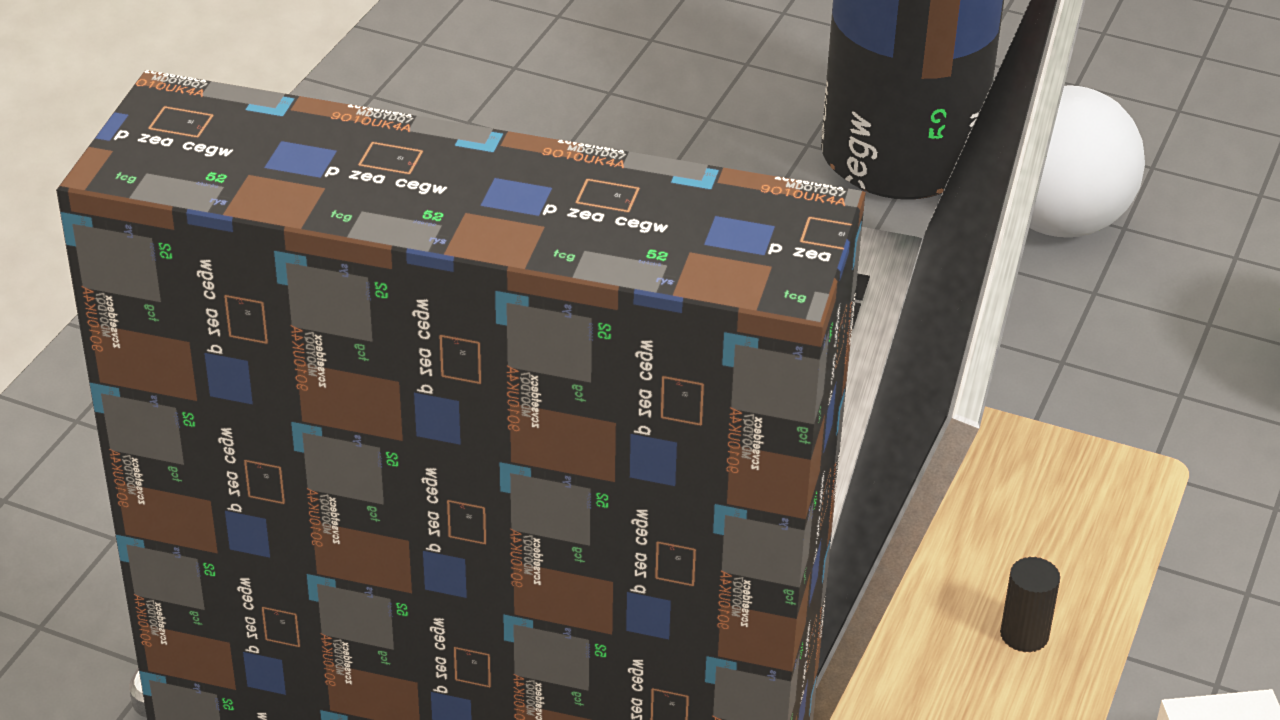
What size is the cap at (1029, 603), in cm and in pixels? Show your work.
Physical size ≈ 3.5 cm
Edges: (1021, 650), (1038, 558)
Size in pixels = √((1038 − 1021)² + (650 − 558)²) = 94 px
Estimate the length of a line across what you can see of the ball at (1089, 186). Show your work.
Physical size ≈ 6.0 cm
Edges: (1077, 236), (1111, 98)
Size in pixels = √((1111 − 1077)² + (236 − 98)²) = 142 px
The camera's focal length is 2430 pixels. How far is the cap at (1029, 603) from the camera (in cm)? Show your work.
Distance from the camera = focal length × physical size / size in pixels = 2430 × 3.5 / 94 = 90.5 cm
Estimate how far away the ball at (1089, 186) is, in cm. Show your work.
Distance from the camera = focal length × physical size / size in pixels = 2430 × 6.0 / 142 = 102.7 cm
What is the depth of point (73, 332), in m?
1.00
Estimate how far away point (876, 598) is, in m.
0.71
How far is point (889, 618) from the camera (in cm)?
88.5
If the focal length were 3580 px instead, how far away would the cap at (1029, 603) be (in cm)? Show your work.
Distance from the camera = focal length × physical size / size in pixels = 3580 × 3.5 / 94 = 133.3 cm
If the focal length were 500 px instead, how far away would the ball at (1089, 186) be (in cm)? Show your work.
Distance from the camera = focal length × physical size / size in pixels = 500 × 6.0 / 142 = 21.1 cm
